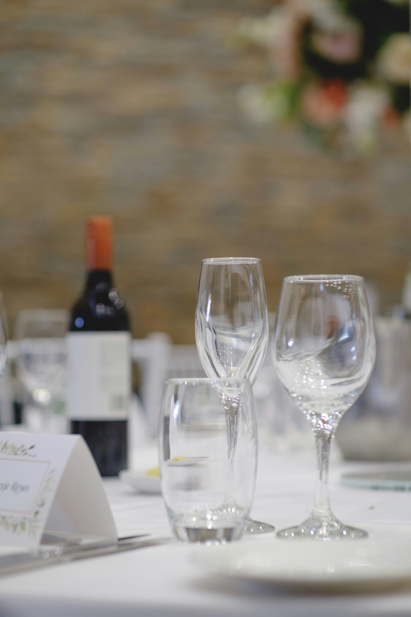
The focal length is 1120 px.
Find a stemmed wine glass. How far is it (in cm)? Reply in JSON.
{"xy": [232, 337], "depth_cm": 95.1}
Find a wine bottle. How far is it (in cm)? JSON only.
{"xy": [100, 357], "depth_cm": 123.4}
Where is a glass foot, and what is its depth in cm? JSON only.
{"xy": [322, 530], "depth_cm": 88.3}
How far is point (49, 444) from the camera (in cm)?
89.6
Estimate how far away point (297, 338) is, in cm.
91.7
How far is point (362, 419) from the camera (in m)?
1.370
